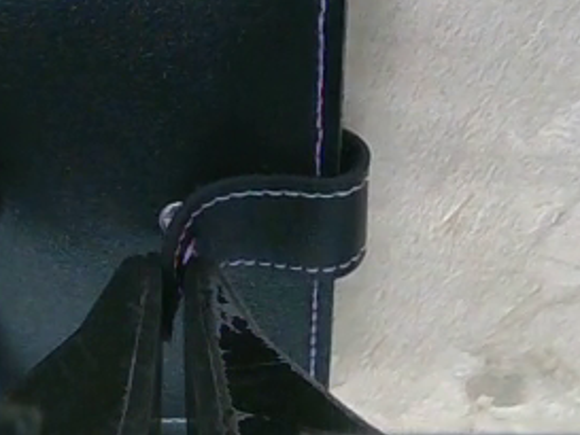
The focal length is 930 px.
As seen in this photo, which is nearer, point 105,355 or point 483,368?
point 105,355

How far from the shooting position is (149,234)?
0.16 metres

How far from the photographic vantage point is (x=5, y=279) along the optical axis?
0.17m

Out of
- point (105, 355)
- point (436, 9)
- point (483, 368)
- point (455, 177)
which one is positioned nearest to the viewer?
point (105, 355)

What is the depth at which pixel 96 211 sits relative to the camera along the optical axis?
0.16m

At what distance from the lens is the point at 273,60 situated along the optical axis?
5.48 inches

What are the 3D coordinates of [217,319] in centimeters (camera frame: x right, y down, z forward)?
(-0.9, 1.2, 11.2)

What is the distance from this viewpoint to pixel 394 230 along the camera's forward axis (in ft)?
0.58

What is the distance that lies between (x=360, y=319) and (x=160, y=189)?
0.192 feet

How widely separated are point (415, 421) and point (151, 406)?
13.6 cm

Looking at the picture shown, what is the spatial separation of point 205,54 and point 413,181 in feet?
0.17

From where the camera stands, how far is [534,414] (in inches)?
8.32

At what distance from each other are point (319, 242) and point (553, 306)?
0.06 meters

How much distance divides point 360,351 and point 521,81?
72mm

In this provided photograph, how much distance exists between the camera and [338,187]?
151 millimetres

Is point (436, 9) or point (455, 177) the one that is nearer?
point (436, 9)

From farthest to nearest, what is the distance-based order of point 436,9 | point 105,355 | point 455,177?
point 455,177, point 436,9, point 105,355

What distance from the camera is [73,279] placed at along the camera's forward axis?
0.554 feet

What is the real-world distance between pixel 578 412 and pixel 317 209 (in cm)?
9.3

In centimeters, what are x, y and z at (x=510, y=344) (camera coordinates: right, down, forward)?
(4.4, 2.5, 19.7)

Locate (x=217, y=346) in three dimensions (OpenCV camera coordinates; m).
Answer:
(-0.008, 0.014, 0.103)

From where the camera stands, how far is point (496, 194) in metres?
0.17
